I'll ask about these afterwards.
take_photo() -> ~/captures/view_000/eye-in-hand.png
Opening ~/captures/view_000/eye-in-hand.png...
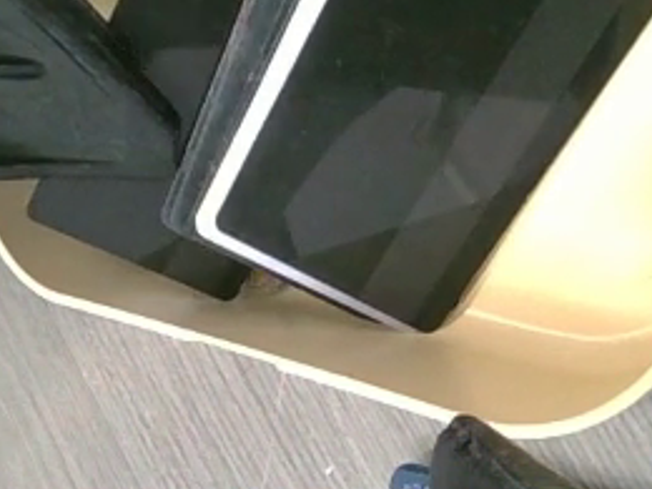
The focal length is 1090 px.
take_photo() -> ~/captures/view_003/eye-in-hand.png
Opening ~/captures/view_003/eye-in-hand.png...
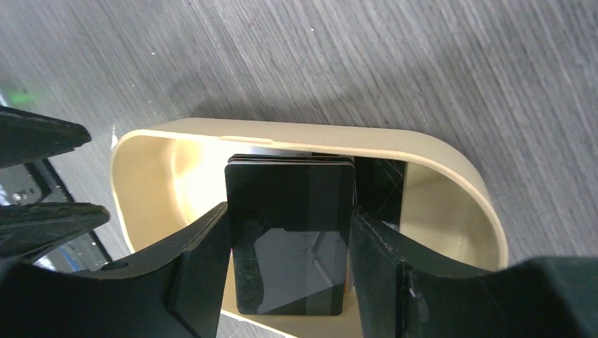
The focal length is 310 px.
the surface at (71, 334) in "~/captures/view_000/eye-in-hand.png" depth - 33 cm
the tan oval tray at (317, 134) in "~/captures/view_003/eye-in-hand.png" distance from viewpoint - 13 cm
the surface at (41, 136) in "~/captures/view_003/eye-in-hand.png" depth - 16 cm
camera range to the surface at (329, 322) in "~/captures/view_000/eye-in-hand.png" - 24 cm
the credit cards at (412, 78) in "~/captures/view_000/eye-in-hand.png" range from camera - 21 cm
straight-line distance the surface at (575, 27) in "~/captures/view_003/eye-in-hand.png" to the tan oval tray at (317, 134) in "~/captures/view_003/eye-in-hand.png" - 9 cm
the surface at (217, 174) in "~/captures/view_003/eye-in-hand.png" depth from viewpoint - 19 cm
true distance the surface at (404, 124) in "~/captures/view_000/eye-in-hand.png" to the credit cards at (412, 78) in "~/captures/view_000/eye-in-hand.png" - 1 cm
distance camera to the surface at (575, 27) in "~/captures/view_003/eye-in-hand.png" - 10 cm
